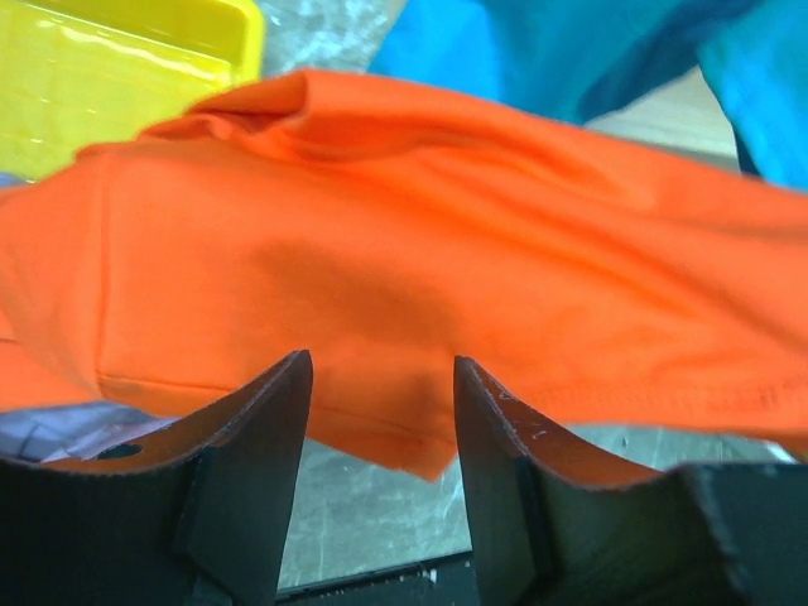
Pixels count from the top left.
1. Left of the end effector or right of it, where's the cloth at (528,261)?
right
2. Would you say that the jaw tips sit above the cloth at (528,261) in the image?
no
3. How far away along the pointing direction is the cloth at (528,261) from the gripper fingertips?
4cm
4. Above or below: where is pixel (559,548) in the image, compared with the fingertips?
below
